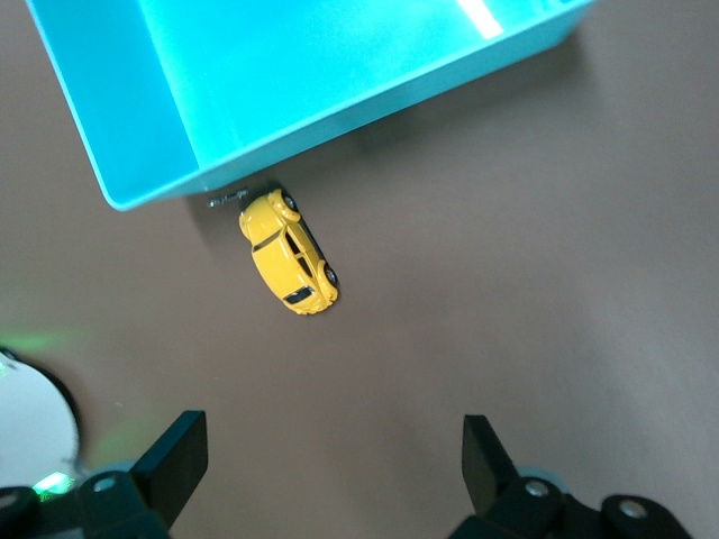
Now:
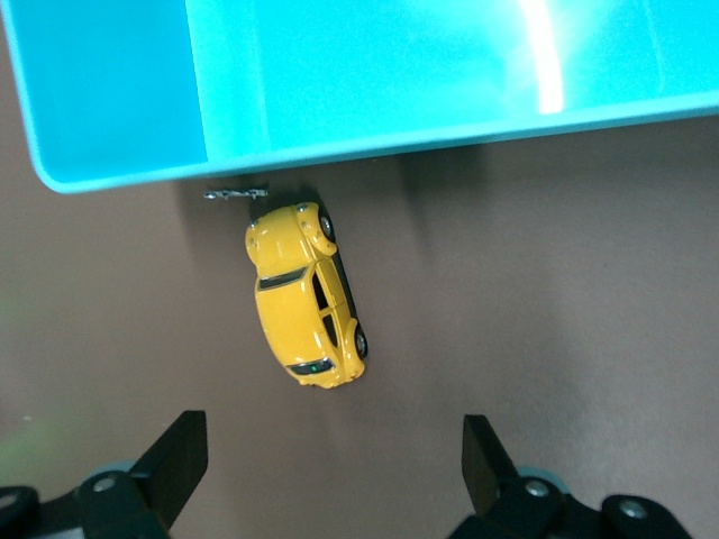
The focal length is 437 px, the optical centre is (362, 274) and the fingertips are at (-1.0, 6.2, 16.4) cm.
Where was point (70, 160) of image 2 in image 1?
[121, 187]
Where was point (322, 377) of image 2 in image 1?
[309, 302]
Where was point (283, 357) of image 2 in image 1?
[279, 293]
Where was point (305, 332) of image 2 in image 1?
[288, 271]
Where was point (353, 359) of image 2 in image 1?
[327, 286]
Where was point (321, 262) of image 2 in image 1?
[290, 225]
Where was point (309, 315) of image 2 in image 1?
[288, 259]
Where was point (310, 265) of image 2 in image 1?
[282, 228]
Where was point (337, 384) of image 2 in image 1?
[322, 308]
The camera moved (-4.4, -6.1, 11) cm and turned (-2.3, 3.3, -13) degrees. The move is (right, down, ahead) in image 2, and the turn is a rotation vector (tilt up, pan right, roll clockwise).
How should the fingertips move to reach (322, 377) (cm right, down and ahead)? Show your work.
Same point in image 1: (309, 302)
Lens distortion: small
Corrected for the turn = (309, 302) rotated by (2.3, -3.3, 13) degrees = (281, 269)
Shift in y = 269 - 377 = -108 px
Pixels from centre = 269 - 274 = -5 px
Depth = (focal length · move down - pixels from centre · move ahead) / shift = (437 · (-6.1) - (-5) · 11) / (-108) = (-2665.7 - (-55)) / (-108) = -2610.7 / (-108) = 24.2 cm
Right of the camera = (x - centre x) · depth / focal length = (322 - 362) · 24.2 / 437 = -2.2 cm
Down from the camera = (y - centre y) · depth / focal length = (377 - 274) · 24.2 / 437 = 5.7 cm
Offset = (right, down, depth) - fingertips = (-2.2, 5.7, 24.2) - (-1.0, 6.2, 16.4) = (-1.2, -0.5, 7.8) cm
Between the fingers? no
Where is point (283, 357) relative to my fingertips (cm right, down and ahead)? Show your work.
Same point in image 1: (279, 293)
Lens distortion: small
Corrected for the turn = (279, 293) rotated by (2.3, -3.3, 13) degrees = (253, 253)
Shift in y = 253 - 357 = -104 px
Pixels from centre = 253 - 274 = -21 px
Depth = (focal length · move down - pixels from centre · move ahead) / shift = (437 · (-6.1) - (-21) · 11) / (-104) = (-2665.7 - (-231)) / (-104) = -2434.7 / (-104) = 23.4 cm
Right of the camera = (x - centre x) · depth / focal length = (283 - 362) · 23.4 / 437 = -4.2 cm
Down from the camera = (y - centre y) · depth / focal length = (357 - 274) · 23.4 / 437 = 4.4 cm
Offset = (right, down, depth) - fingertips = (-4.2, 4.4, 23.4) - (-1.0, 6.2, 16.4) = (-3.2, -1.8, 7.0) cm
Between the fingers? no
